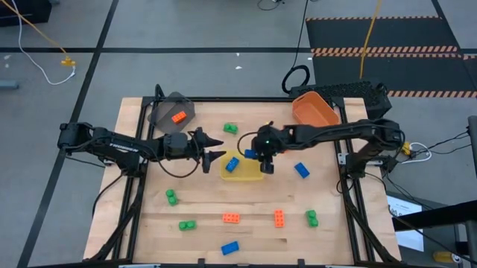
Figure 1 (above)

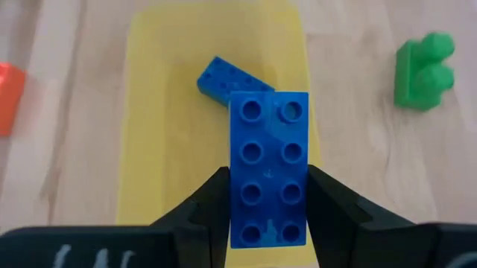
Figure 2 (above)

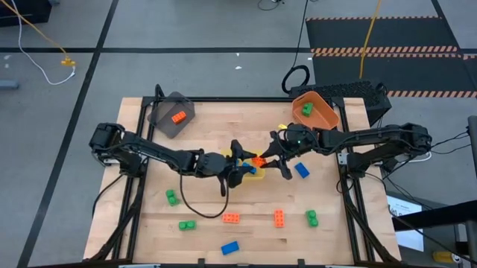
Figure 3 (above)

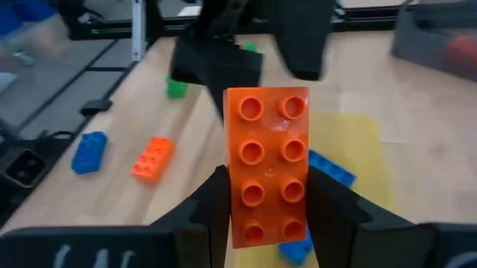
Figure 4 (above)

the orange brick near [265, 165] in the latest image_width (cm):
3.1
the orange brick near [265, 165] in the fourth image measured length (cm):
6.1
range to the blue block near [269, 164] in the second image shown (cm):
9.2
